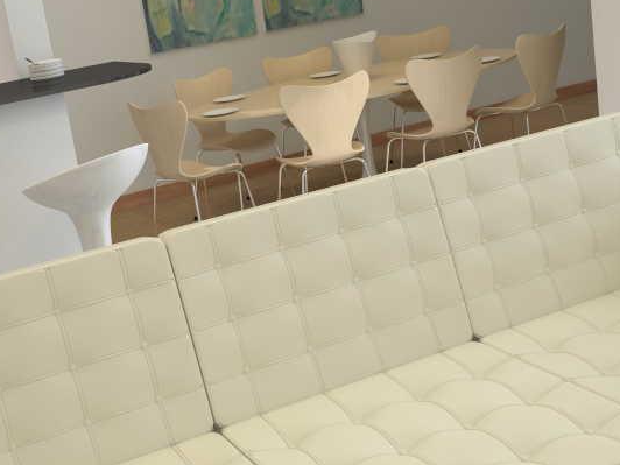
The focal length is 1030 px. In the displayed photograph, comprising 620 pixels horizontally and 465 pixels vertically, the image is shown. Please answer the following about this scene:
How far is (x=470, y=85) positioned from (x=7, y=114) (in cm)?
292

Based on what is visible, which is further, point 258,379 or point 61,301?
point 258,379

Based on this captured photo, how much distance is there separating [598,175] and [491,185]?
1.23 feet

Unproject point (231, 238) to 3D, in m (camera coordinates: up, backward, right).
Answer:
(-0.01, -2.60, -0.20)

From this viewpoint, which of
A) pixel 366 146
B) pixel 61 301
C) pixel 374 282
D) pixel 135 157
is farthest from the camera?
pixel 366 146

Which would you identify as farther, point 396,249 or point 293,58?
point 293,58

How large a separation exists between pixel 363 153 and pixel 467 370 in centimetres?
389

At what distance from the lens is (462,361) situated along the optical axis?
2.75 m

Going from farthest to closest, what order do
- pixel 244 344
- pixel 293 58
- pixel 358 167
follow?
1. pixel 358 167
2. pixel 293 58
3. pixel 244 344

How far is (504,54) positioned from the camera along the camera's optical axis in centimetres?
660

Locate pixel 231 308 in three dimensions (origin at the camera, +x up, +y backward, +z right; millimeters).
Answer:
(-190, -2583, -198)

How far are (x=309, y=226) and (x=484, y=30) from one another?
6.12m

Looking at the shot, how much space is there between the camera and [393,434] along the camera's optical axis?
7.93ft

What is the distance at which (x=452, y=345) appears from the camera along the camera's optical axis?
2835mm

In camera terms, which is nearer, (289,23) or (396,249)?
(396,249)

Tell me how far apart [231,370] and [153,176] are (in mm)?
4851

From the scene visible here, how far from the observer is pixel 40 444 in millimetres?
2347

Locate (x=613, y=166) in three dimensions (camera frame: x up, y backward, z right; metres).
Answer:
(0.20, -3.14, 0.90)

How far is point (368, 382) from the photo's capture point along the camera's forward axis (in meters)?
2.68

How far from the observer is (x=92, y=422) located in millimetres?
2411

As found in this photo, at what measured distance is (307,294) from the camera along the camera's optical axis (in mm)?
2679

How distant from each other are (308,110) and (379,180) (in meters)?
2.60

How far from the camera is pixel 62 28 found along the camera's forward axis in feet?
22.2
